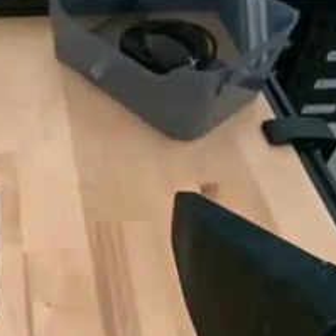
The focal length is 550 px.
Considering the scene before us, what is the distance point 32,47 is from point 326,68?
14.82 inches

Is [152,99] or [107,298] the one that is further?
[152,99]

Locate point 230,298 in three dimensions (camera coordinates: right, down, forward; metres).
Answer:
(0.008, 0.019, 0.087)

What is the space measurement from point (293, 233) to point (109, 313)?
152 millimetres

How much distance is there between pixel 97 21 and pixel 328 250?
12.03 inches

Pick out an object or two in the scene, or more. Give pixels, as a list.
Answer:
- black cable (162, 42)

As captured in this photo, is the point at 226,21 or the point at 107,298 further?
the point at 226,21

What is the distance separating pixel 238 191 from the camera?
45.3cm

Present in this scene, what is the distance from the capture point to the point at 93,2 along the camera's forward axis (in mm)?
544

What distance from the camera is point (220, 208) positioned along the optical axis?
0.10 metres

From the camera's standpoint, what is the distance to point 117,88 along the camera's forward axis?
1.592 feet

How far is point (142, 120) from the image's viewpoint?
0.49 meters

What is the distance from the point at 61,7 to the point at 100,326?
0.911 ft

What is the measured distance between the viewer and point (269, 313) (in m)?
0.08

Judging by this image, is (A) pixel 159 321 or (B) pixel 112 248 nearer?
(A) pixel 159 321

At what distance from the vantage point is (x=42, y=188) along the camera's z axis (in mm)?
419

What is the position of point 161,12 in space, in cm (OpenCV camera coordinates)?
(-0.8, -16.1, 57.3)

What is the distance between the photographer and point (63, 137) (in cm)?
45.9
